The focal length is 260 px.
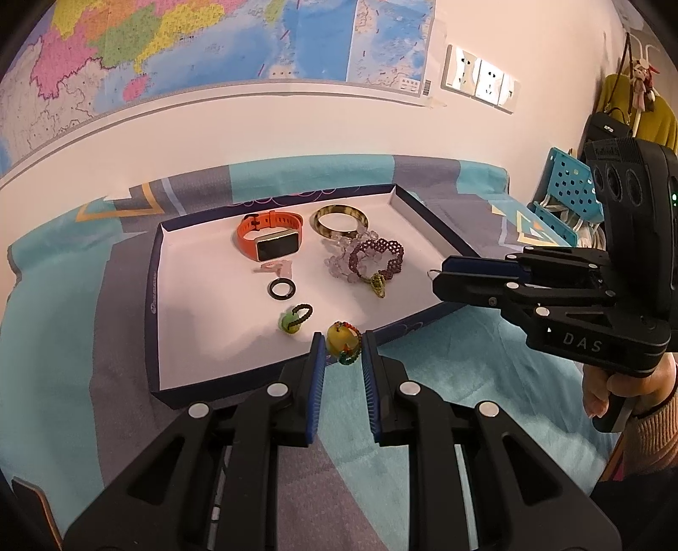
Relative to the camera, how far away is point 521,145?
1.676 ft

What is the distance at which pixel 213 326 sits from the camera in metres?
0.181

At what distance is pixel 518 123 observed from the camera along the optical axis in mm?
453

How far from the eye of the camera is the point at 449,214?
0.353 metres

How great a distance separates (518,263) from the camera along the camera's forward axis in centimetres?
13.9

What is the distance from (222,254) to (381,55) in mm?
341

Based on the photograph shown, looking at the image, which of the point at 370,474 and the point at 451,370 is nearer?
the point at 370,474

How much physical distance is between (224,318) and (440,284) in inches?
6.25

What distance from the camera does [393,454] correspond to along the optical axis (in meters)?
0.132

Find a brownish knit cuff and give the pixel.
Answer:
(648, 440)

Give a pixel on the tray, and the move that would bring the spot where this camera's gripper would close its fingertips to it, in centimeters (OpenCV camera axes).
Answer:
(153, 297), offset (-14.6, -1.6, 3.3)

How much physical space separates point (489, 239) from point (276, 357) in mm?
314

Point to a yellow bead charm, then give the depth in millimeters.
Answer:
(339,342), 122 millimeters

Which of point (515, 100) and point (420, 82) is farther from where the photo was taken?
point (515, 100)

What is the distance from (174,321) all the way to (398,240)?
243mm

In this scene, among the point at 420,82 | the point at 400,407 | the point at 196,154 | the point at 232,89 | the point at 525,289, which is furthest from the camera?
the point at 420,82

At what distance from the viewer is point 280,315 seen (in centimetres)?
19.8

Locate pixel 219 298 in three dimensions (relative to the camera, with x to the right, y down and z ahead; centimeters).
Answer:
(-10.2, 2.1, 20.1)

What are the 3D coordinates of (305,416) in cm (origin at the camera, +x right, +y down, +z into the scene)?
(-1.1, 4.3, 7.0)

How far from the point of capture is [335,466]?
0.125 meters
